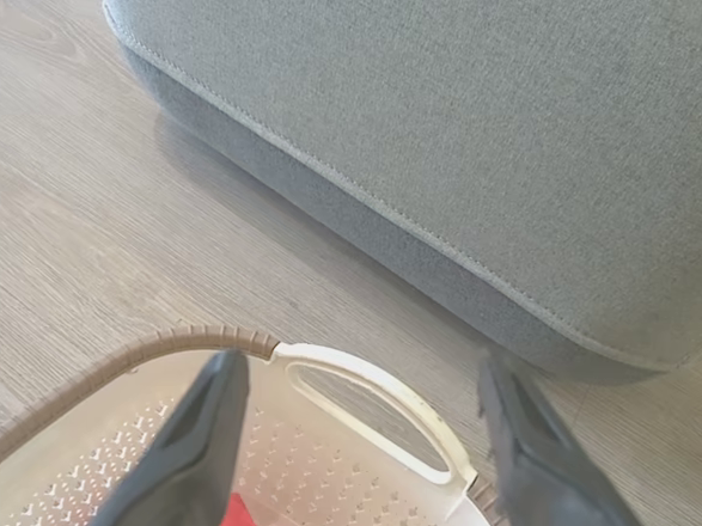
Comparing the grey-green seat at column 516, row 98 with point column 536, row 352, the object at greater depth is point column 536, row 352.
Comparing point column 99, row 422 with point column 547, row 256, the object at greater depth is point column 547, row 256.
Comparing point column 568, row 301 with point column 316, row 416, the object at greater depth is point column 568, row 301.
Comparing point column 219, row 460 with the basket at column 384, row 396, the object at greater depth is the basket at column 384, row 396.
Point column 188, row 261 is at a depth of 518mm.
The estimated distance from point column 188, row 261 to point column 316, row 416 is 263mm.
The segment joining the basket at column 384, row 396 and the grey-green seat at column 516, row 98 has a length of 184mm.
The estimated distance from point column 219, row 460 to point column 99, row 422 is 218mm.
